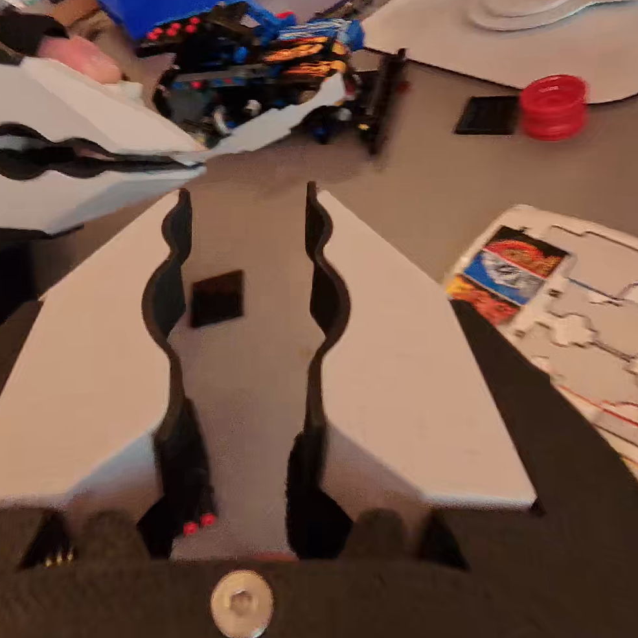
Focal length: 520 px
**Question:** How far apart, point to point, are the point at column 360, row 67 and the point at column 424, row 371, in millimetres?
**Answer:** 359 mm

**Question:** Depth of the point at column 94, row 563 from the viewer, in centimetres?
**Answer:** 5.4 cm

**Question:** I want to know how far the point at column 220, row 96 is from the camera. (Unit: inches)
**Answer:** 13.8 in

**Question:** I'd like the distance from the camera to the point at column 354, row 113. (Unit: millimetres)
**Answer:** 328 mm

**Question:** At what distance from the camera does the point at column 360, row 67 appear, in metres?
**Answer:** 0.381 m

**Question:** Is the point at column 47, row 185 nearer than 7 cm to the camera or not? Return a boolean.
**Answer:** False

